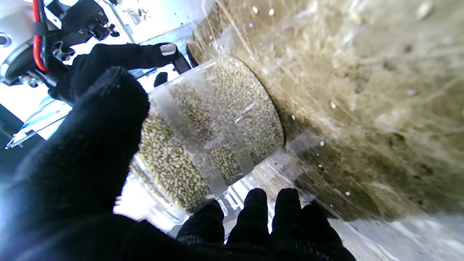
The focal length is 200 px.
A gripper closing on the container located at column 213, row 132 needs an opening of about 8 cm.
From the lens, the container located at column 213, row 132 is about 10 cm away.
